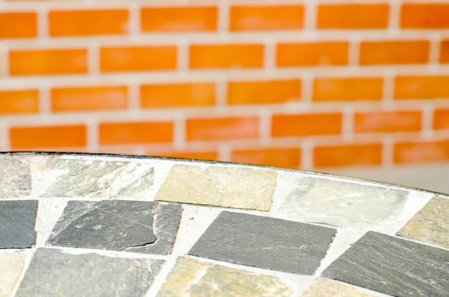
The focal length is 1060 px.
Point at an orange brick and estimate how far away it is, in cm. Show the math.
Pixel: (87, 22)
Endpoints: (49, 23), (127, 21)
Apparent size = sqrt((127 - 49)^2 + (23 - 21)^2) = 78 px
Actual size ≈ 20.0 cm
Distance = focal length * actual size / apparent size = 1060 * 20.0 / 78 = 271.8 cm
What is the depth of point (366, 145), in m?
3.029
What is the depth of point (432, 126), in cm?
307.0
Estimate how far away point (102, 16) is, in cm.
272.5
